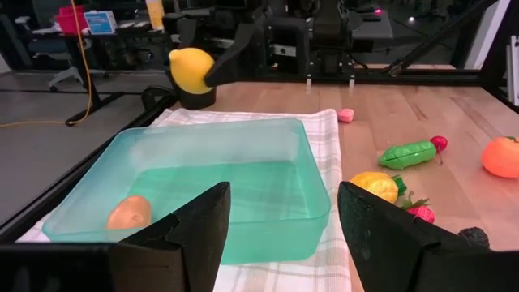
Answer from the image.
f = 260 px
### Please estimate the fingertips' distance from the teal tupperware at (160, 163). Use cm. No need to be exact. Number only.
33

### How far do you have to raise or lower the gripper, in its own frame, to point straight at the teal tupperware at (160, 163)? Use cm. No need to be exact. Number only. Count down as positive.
10

